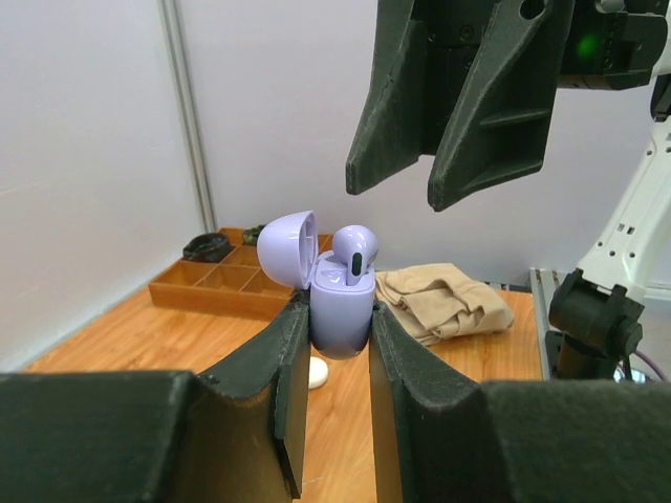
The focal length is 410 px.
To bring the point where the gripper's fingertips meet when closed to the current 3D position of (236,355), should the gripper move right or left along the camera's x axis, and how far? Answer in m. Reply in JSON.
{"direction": "left", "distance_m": 0.022}

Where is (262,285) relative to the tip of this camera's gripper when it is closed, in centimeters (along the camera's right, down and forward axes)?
(-14.3, 3.6, 59.3)

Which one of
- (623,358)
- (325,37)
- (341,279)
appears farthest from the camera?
(325,37)

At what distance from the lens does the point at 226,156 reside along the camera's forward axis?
3.014 feet

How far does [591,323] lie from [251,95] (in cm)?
72.9

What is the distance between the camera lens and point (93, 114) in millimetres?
690

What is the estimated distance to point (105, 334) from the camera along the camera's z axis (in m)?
0.656

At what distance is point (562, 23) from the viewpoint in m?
0.157

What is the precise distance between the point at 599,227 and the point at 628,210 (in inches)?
13.10

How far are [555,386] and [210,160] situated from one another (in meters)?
0.984

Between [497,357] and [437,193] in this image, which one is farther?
[497,357]

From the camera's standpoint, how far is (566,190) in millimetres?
726

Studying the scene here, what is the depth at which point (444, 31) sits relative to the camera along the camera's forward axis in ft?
0.609

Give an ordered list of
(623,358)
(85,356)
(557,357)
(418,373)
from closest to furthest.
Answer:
(418,373) → (623,358) → (557,357) → (85,356)

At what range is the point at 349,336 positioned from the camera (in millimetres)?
126

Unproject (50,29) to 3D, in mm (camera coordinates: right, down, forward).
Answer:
(-438, -339, 608)

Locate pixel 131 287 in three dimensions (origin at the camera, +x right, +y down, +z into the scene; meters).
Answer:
(-0.420, 0.065, 0.812)

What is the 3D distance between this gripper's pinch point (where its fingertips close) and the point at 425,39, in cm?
12.4

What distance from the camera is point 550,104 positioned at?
17.0cm

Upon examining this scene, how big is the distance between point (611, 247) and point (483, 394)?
49.8 cm

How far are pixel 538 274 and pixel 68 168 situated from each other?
2.796 ft

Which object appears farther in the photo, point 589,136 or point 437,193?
point 589,136

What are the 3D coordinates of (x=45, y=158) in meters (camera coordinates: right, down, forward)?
(-0.457, -0.149, 0.624)

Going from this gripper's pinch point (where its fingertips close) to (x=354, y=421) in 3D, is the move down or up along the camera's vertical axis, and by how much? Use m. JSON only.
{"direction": "down", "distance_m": 0.180}

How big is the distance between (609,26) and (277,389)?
0.949ft

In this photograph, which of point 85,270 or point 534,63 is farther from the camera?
point 85,270

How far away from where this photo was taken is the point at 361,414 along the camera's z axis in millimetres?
495
